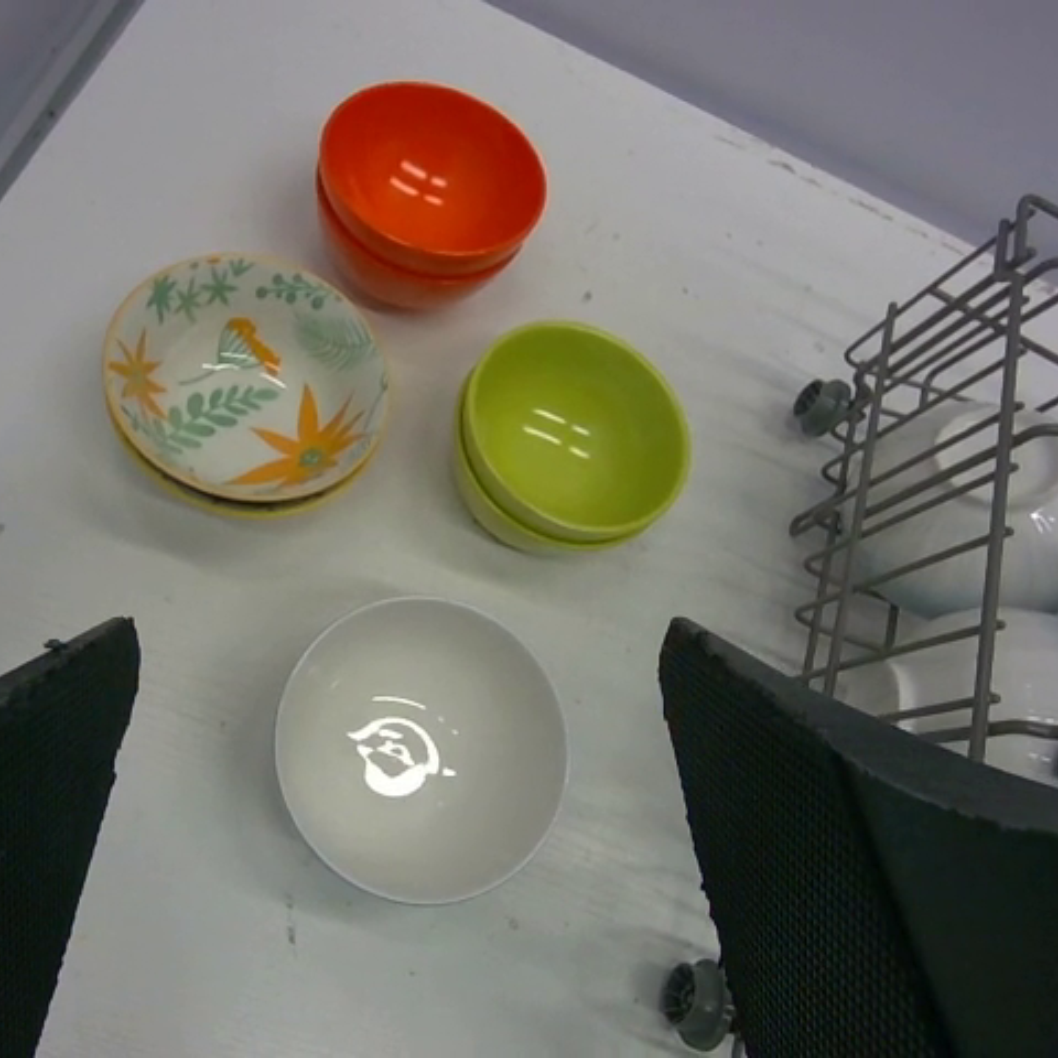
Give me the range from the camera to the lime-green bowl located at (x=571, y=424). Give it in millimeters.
439 millimeters

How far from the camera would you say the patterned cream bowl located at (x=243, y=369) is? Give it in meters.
0.411 meters

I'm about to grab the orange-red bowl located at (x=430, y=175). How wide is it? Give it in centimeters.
11.2 centimeters

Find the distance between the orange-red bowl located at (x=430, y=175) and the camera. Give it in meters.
0.458 meters

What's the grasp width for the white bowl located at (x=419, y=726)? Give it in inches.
4.5 inches

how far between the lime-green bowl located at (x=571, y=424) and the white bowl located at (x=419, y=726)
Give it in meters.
0.170 meters

